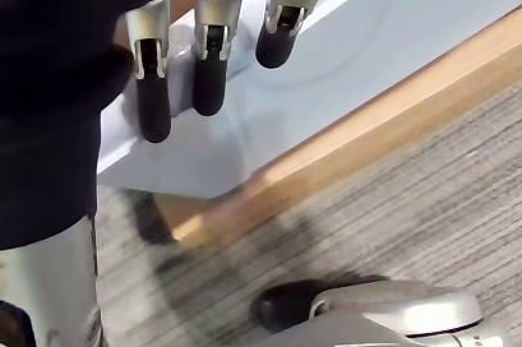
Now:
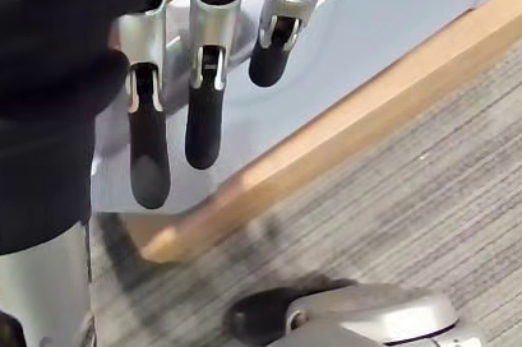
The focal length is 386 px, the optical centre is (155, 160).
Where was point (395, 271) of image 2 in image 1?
[431, 270]
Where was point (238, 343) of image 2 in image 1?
[263, 330]
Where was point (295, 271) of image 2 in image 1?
[326, 264]
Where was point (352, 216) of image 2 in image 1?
[390, 212]
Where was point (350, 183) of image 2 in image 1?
[389, 179]
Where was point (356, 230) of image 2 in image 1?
[393, 227]
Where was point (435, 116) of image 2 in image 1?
[485, 114]
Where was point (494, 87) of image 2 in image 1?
out of view
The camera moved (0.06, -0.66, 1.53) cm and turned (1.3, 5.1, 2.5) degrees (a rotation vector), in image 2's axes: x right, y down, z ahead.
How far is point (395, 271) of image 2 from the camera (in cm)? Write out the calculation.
In image 1: (431, 270)
Lens distortion: small
Without the rotation = (431, 270) rotated by (-1.3, -5.1, -2.5) degrees = (388, 262)
Parallax in y = 262 - 271 = -9 px, too small to triangulate
Depth by eye ≈ 50.0 cm
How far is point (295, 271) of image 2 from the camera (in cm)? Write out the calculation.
In image 1: (326, 264)
Lens distortion: small
Without the rotation = (326, 264) rotated by (-1.3, -5.1, -2.5) degrees = (292, 263)
Parallax in y = 263 - 271 = -8 px, too small to triangulate
Depth by eye ≈ 53.5 cm
